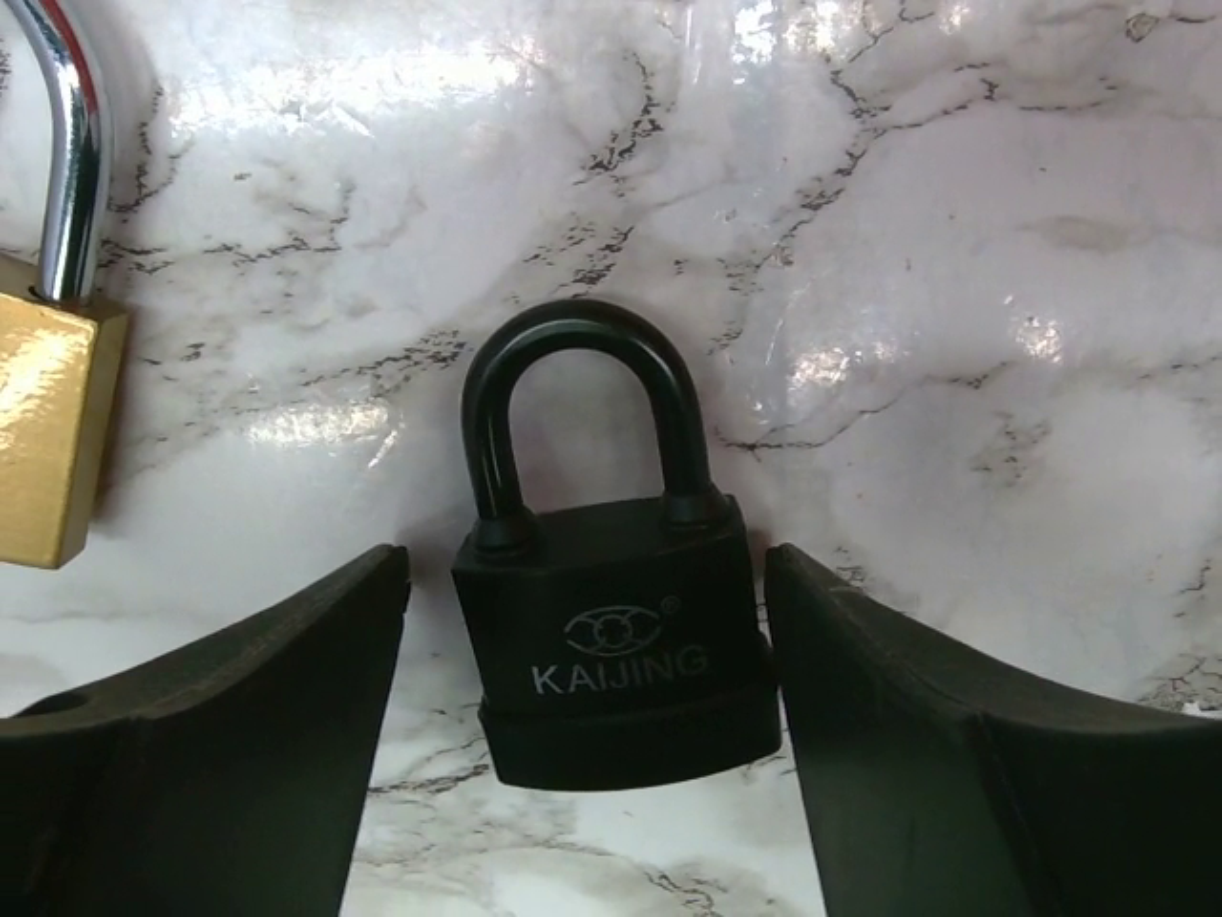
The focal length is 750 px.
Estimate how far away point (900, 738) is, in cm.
8.0
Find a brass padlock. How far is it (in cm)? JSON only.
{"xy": [62, 335], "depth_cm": 11.9}
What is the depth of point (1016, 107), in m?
0.122
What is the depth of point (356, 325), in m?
0.134
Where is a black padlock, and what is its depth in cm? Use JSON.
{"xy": [625, 660], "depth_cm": 12.9}
